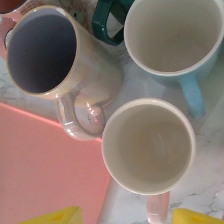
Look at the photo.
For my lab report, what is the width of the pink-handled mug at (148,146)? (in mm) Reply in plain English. 75 mm wide.
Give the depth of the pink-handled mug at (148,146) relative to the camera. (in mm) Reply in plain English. It's about 278 mm away.
